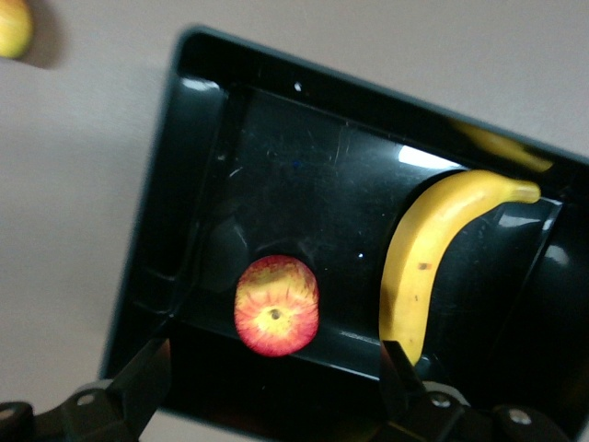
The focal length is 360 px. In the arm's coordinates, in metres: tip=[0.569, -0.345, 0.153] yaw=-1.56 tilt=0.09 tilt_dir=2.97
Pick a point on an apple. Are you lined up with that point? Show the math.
Apple: at (277, 295)
Going straight down, the gripper lands at: (285, 287)
Gap right in the image ≈ -0.005 m
Gap up in the image ≈ -0.005 m
Image right, in the arm's axes = (cos(yaw), sin(yaw)) = (cos(-1.56), sin(-1.56)) = (0.011, -1.000)
Image up, in the arm's axes = (-sin(yaw), cos(yaw)) = (1.000, 0.011)
Move = gap right * image right + gap up * image up = -0.005 * (0.011, -1.000) + (-0.005) * (1.000, 0.011) = (-0.005, 0.005) m
Target = tip + move = (0.569, -0.345) + (-0.005, 0.005) = (0.564, -0.340) m
Distance to move = sqrt((-0.005)^2 + 0.005^2) = 0.007 m
Lined up (within 0.02 m)? 0.007 < 0.02, so yes
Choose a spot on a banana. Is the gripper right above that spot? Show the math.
Banana: at (465, 195)
Going straight down, the gripper lands at: (285, 287)
Gap right in the image ≈ 0.137 m
Gap up in the image ≈ 0.062 m
Image right, in the arm's axes = (cos(yaw), sin(yaw)) = (cos(-1.56), sin(-1.56)) = (0.011, -1.000)
Image up, in the arm's axes = (-sin(yaw), cos(yaw)) = (1.000, 0.011)
Move = gap right * image right + gap up * image up = 0.137 * (0.011, -1.000) + 0.062 * (1.000, 0.011) = (0.064, -0.136) m
Target = tip + move = (0.569, -0.345) + (0.064, -0.136) = (0.633, -0.481) m
Distance to move = sqrt(0.064^2 + (-0.136)^2) = 0.150 m
Lined up (within 0.02 m)? 0.150 >= 0.02, so no
